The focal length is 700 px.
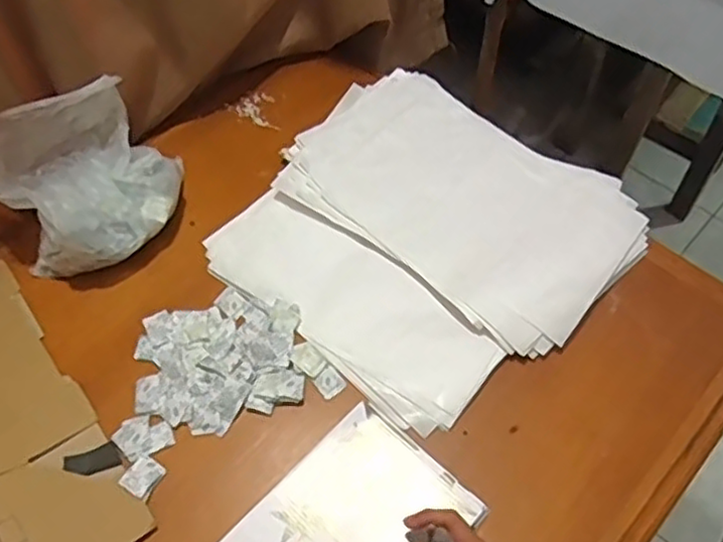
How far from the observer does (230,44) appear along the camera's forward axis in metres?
0.961

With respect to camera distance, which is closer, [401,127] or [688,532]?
[401,127]

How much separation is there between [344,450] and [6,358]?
423mm

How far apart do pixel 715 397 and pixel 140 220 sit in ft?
2.249

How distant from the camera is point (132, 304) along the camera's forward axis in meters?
0.828

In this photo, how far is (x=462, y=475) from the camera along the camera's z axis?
0.714 metres

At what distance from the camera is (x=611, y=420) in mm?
742

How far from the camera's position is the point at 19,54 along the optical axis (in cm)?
74.9

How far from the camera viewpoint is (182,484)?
2.317 feet

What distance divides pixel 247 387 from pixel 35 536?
244mm

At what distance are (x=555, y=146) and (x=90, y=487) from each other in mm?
1613

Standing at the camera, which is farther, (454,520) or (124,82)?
(124,82)

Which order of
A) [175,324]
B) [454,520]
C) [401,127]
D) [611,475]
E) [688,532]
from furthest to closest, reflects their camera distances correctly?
[688,532] → [401,127] → [175,324] → [611,475] → [454,520]

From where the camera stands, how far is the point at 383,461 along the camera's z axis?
61.3 centimetres

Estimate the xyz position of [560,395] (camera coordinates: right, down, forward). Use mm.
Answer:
(216, 135, 754)

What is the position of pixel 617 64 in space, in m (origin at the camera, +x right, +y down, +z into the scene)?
(0.622, -0.500, 1.688)

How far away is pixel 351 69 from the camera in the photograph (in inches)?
39.96

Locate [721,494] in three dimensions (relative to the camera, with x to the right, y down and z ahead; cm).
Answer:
(76.5, 47.4, 147.7)

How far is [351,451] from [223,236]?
364 mm

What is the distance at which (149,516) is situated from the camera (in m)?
0.688

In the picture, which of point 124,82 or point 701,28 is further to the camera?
point 701,28

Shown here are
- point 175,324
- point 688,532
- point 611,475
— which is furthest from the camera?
point 688,532

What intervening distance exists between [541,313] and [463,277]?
96 millimetres
